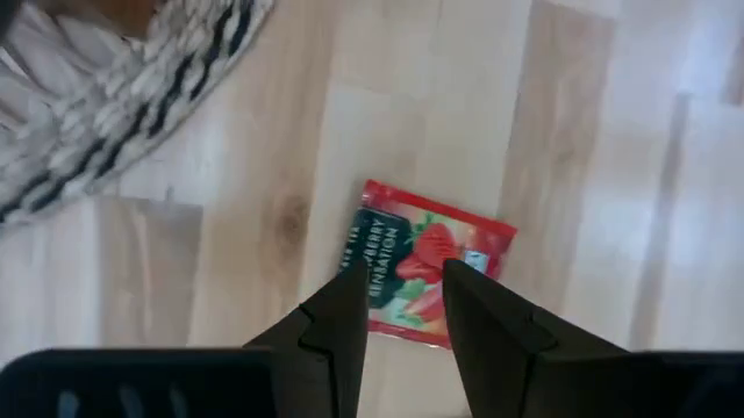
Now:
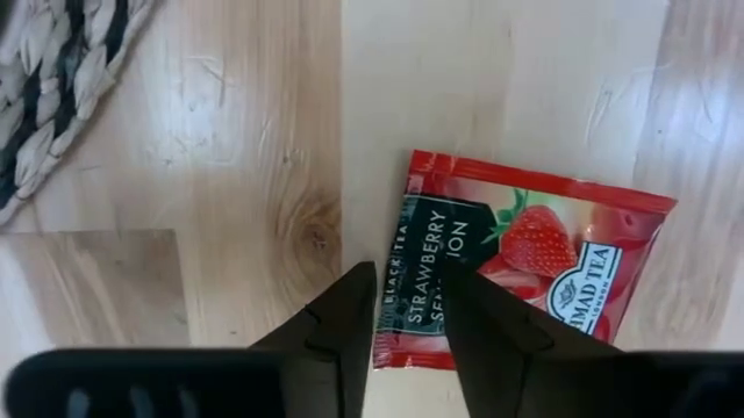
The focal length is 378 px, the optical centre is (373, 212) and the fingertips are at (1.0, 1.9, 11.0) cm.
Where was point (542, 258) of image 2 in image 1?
[440, 257]
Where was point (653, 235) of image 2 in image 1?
[505, 248]
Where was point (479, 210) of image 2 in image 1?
[403, 222]
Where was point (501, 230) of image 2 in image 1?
[416, 236]
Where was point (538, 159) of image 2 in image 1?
[439, 194]
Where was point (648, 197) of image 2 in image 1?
[502, 225]
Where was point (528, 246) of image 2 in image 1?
[431, 248]
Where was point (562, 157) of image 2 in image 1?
[452, 195]
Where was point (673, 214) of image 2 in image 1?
[519, 237]
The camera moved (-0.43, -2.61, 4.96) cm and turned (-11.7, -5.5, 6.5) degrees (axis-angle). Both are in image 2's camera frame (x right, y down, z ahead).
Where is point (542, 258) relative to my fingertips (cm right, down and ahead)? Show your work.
Same point in image 1: (440, 257)
Lens distortion: small
Corrected for the turn = (440, 257) rotated by (11.7, 5.5, -6.5) degrees = (478, 170)
Shift in y = 170 - 258 = -88 px
Pixels from centre = 170 - 212 = -42 px
Depth = (focal length * move down - pixels from centre * move ahead) / shift = (378 * (-2.61) - (-42) * 4.96) / (-88) = (-986.58 - (-208.32)) / (-88) = -778.26 / (-88) = 8.8 cm
Right of the camera = (x - centre x) * depth / focal length = (542 - 373) * 8.8 / 378 = 3.9 cm
Down from the camera = (y - centre y) * depth / focal length = (258 - 212) * 8.8 / 378 = 1.1 cm
Offset = (right, down, depth) - fingertips = (3.9, 1.1, 8.8) - (1.0, 1.9, 11.0) = (2.9, -0.8, -2.2) cm
Would the fingertips close on that exact spot? maybe
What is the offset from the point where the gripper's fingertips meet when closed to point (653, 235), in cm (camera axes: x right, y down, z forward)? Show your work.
Same point in image 1: (505, 248)
Lens distortion: small
Corrected for the turn = (505, 248) rotated by (11.7, 5.5, -6.5) degrees = (547, 152)
Shift in x = 547 - 653 = -106 px
Pixels from centre = 547 - 373 = 174 px
Depth = (focal length * move right - pixels from centre * move ahead) / shift = (378 * (-0.43) - 174 * 4.96) / (-106) = (-162.54 - 863.04) / (-106) = -1025.58 / (-106) = 9.7 cm
Right of the camera = (x - centre x) * depth / focal length = (653 - 373) * 9.7 / 378 = 7.2 cm
Down from the camera = (y - centre y) * depth / focal length = (235 - 212) * 9.7 / 378 = 0.6 cm
Offset = (right, down, depth) - fingertips = (7.2, 0.6, 9.7) - (1.0, 1.9, 11.0) = (6.2, -1.3, -1.3) cm
Would the fingertips close on that exact spot? no
